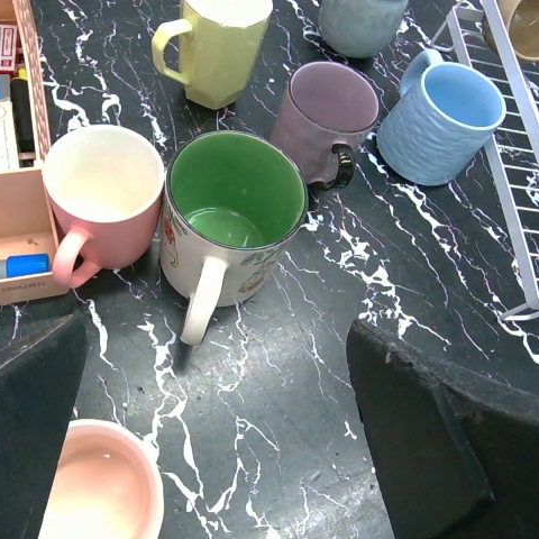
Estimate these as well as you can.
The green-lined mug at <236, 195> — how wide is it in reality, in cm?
around 9.3 centimetres
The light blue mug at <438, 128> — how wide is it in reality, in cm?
around 9.3 centimetres
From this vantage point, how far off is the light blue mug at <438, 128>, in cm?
around 42.0 centimetres
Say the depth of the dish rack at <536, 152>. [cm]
around 39.6 centimetres
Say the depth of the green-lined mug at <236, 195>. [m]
around 0.393 metres
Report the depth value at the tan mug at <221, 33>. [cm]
around 38.1 centimetres
